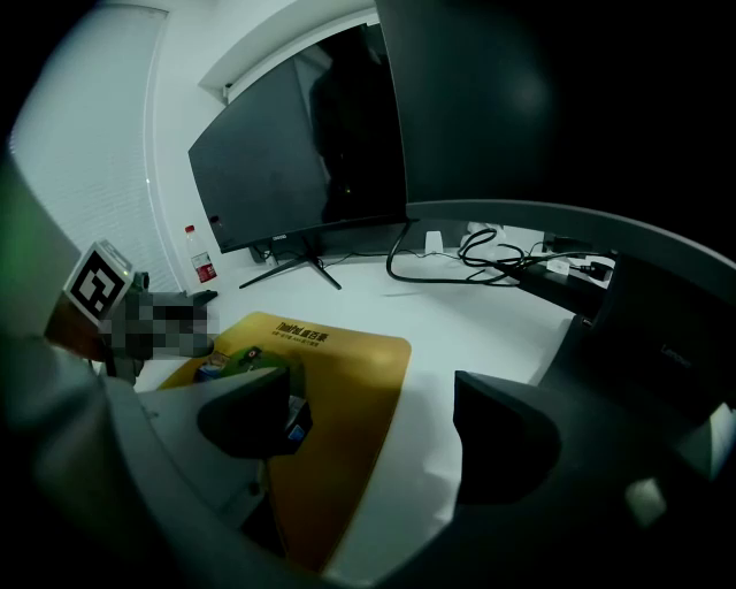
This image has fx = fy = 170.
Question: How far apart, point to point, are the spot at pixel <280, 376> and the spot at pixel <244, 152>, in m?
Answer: 0.449m or so.

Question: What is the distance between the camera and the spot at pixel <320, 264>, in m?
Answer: It's 0.453m away.

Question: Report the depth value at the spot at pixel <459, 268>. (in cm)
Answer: Maybe 30.7cm.

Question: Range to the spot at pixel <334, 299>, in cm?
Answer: 28.4cm.

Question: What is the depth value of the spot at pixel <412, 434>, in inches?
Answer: Roughly 3.7in from the viewpoint.

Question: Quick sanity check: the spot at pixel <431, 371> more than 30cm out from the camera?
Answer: nope

